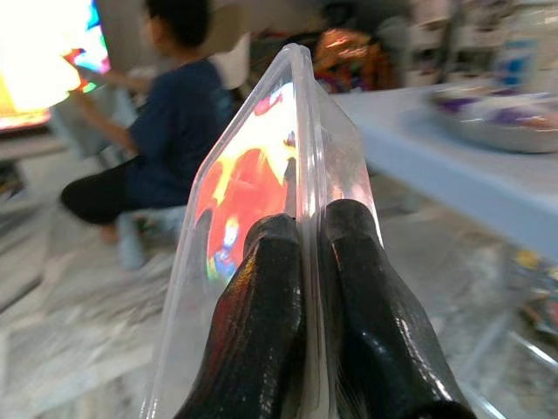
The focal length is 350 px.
farther object (point x=36, y=380 | point x=506, y=58):
point x=36, y=380
point x=536, y=44/point x=5, y=403 farther from lens:
point x=5, y=403
point x=205, y=109 depth (from camera):
96 centimeters
